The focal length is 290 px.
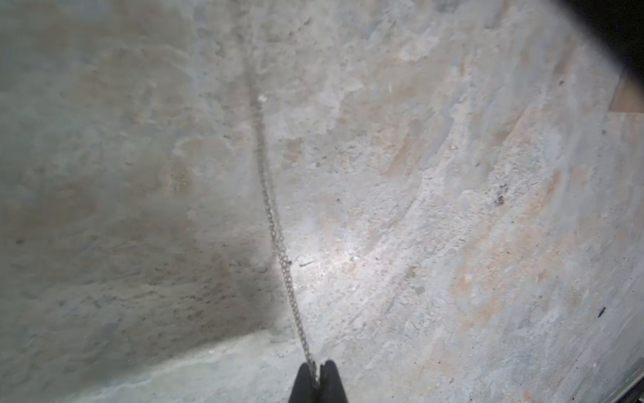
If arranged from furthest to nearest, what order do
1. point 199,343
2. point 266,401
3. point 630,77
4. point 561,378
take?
point 561,378 > point 630,77 > point 266,401 > point 199,343

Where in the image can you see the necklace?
(276, 223)

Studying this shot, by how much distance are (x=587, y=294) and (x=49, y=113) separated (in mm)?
348

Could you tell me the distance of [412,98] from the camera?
107 millimetres

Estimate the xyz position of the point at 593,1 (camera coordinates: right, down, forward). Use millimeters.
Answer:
(127, -87, 138)

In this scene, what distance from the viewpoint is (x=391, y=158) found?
0.364ft

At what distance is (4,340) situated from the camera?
0.071 meters

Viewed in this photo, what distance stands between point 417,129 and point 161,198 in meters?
0.091

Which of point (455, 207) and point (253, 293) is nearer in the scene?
point (253, 293)

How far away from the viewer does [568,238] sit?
0.650 ft

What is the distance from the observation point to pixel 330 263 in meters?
0.111

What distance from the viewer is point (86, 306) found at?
3.05 inches

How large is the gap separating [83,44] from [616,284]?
0.397 metres

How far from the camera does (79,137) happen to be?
0.067m

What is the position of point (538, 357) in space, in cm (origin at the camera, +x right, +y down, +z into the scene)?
(17.5, 11.8, 23.2)

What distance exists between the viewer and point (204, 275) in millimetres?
90

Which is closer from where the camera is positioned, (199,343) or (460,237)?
(199,343)

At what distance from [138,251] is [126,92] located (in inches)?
1.54
